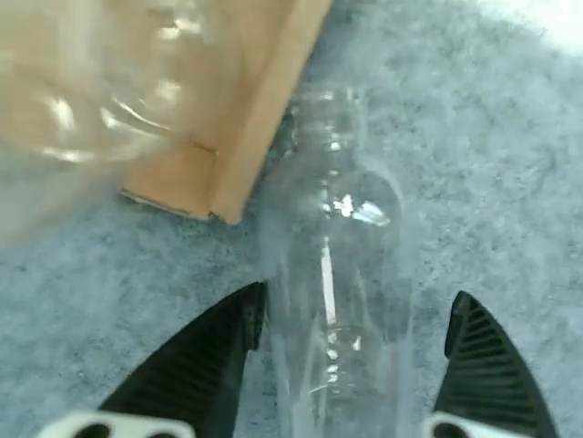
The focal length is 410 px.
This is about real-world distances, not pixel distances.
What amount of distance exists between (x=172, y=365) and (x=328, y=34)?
0.300 feet

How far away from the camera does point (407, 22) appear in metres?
0.11

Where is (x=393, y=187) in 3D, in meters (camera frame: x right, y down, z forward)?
(0.028, -0.010, 0.124)

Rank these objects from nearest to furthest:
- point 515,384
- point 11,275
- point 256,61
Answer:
point 515,384 → point 256,61 → point 11,275

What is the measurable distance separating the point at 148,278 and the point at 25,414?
0.09 metres

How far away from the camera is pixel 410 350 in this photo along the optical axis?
14.7cm

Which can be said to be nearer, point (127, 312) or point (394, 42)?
point (394, 42)

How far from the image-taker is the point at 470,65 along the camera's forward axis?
114 millimetres

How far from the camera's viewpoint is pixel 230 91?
0.372 feet

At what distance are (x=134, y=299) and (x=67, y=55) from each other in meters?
0.08

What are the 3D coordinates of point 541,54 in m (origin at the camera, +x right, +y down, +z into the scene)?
(0.066, -0.045, 0.112)

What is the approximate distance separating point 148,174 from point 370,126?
2.47 inches

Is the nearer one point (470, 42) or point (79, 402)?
point (470, 42)

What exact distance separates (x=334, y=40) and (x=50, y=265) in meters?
0.12

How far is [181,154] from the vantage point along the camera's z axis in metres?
0.11

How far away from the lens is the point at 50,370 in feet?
0.51

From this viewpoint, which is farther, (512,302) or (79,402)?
(79,402)

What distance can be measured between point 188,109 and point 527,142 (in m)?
0.10

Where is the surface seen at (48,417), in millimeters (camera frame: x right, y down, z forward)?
(-101, 79, 164)

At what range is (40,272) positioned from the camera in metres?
0.14

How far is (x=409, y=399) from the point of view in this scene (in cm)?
15.4

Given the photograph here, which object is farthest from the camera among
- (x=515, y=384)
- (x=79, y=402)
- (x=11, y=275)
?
(x=79, y=402)

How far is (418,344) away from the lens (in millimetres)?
146
